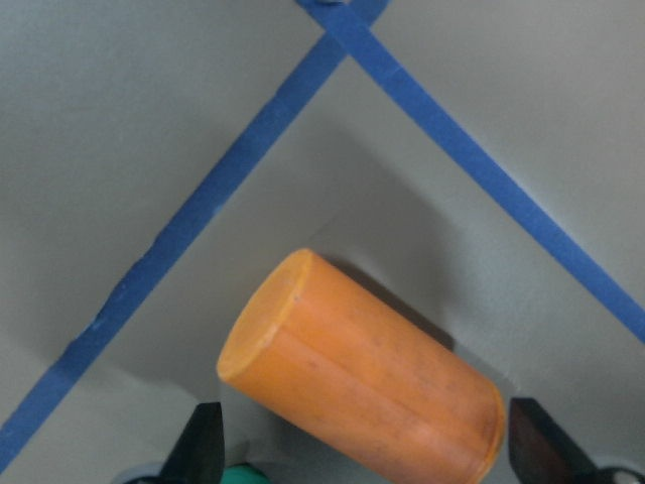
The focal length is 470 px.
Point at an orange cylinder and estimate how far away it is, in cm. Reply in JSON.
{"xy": [316, 350], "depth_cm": 12.6}
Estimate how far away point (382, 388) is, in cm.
13.2
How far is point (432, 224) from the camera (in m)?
0.169
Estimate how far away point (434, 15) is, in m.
0.155
